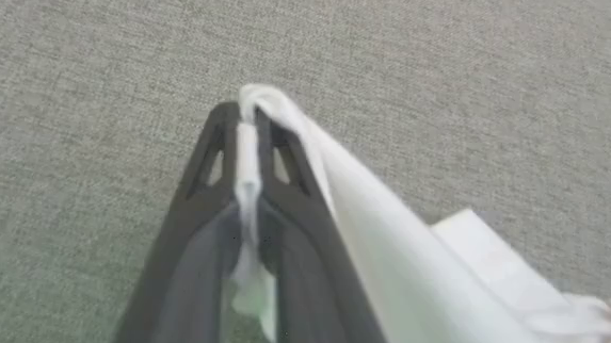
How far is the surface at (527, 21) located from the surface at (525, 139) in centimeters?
4.9

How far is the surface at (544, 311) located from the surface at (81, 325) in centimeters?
11.2

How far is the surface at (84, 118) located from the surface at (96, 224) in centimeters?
2.7

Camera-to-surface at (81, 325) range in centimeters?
11.3

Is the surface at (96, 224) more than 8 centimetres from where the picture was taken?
yes

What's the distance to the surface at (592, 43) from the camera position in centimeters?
19.7

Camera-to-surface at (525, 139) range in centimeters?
16.9

